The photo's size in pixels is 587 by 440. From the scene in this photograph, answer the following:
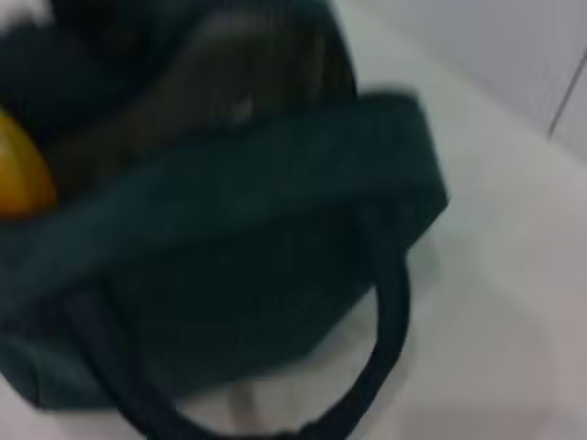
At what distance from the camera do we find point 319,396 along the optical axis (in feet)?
1.167

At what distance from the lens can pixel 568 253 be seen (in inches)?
16.76

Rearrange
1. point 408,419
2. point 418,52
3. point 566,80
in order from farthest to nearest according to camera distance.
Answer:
1. point 418,52
2. point 566,80
3. point 408,419

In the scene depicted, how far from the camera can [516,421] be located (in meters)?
0.348

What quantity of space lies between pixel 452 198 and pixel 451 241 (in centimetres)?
4.6

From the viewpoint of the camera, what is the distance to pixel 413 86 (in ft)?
1.806

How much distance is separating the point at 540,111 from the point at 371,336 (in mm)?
247

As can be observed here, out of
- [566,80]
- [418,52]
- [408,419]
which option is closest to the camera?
[408,419]

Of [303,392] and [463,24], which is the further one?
[463,24]

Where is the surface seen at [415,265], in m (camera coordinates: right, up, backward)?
(0.089, -0.033, -0.423)

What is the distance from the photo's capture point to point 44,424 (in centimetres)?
34.1

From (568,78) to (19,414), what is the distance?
1.483 feet

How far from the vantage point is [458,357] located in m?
0.373

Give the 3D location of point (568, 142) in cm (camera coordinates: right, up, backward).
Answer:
(22.2, 6.6, -46.3)

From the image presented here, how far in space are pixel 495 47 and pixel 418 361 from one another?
27.6 cm

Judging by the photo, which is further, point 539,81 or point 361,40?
point 361,40

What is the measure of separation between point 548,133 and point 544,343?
7.44 inches

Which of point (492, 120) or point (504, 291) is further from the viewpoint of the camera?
point (492, 120)

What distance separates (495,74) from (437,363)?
265 mm

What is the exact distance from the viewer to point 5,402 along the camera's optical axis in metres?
0.348

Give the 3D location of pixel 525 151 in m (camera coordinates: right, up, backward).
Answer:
(0.195, 0.061, -0.486)

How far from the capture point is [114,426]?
34.1 cm

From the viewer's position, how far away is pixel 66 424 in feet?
1.119
